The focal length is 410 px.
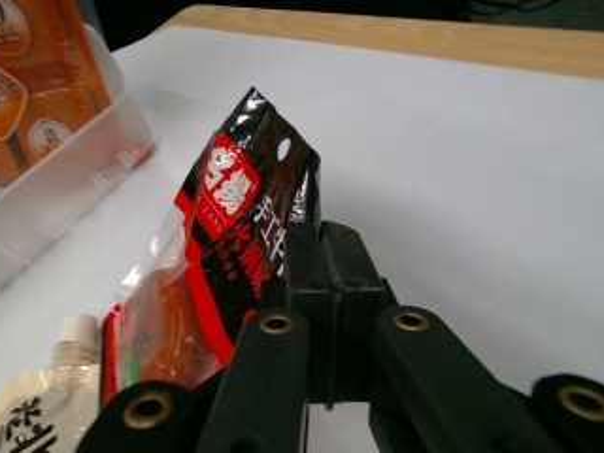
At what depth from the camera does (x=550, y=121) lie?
0.219m

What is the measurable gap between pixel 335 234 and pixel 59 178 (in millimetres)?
232

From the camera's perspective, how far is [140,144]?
305mm

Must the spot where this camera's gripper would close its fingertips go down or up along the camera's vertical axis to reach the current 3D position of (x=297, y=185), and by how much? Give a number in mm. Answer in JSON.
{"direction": "up", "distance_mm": 20}

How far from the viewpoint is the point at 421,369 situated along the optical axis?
0.198ft

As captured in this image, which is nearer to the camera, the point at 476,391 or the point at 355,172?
the point at 476,391

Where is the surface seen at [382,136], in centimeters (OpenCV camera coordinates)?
(4.8, -5.4, 25.0)

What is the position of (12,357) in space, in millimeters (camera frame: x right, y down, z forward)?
(-167, 76, 227)

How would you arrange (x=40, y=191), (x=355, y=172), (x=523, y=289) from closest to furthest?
(x=523, y=289), (x=355, y=172), (x=40, y=191)

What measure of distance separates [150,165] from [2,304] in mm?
137

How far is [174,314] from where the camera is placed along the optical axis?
164 millimetres

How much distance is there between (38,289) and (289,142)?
212mm

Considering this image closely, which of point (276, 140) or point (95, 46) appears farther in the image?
point (95, 46)

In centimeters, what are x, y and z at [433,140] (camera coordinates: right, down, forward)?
(7.4, -4.9, 23.6)

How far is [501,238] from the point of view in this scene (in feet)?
0.607

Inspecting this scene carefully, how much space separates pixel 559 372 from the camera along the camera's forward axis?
14.7 cm

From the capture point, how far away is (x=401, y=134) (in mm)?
246

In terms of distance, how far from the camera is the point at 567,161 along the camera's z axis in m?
0.200

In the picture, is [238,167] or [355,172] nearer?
[238,167]

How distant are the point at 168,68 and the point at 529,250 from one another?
37.0cm

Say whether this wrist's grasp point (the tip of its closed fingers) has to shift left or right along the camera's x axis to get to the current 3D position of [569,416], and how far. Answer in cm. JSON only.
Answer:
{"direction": "right", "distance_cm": 3.1}

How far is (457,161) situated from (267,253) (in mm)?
133

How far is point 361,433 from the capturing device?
152 millimetres

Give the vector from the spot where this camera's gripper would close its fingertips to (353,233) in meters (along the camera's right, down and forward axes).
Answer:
(0.011, -0.005, 0.001)

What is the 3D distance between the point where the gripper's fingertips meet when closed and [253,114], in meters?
0.070

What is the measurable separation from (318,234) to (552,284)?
0.353ft

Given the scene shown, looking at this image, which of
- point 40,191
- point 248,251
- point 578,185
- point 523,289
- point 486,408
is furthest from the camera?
point 40,191
